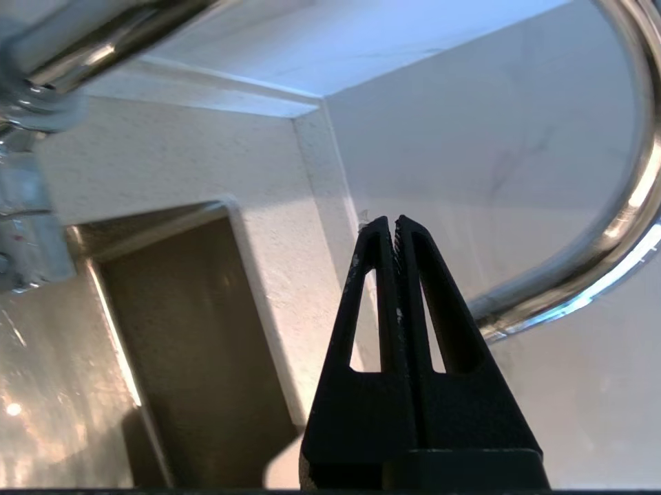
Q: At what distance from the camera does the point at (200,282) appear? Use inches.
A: 18.6
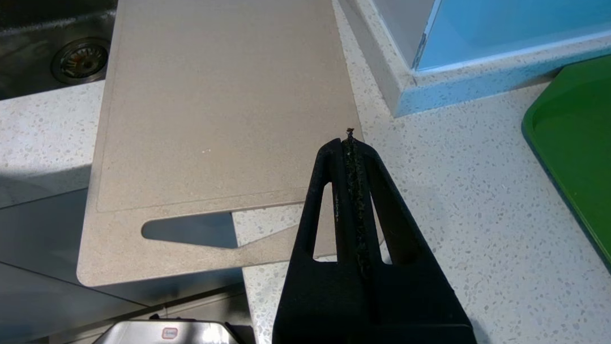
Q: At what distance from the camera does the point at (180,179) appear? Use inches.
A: 12.7
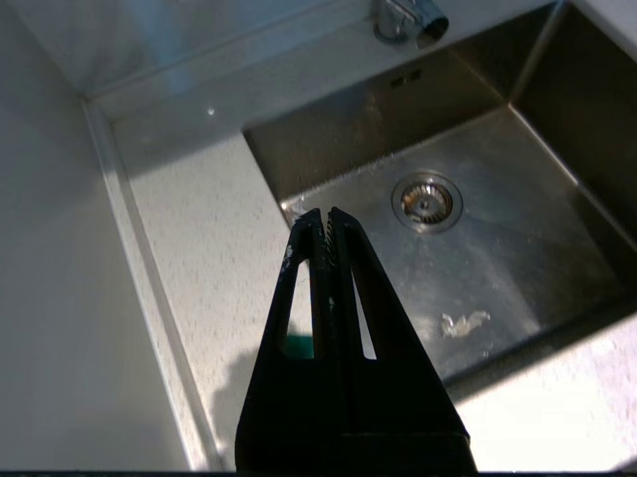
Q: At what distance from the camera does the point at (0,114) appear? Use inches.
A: 11.3
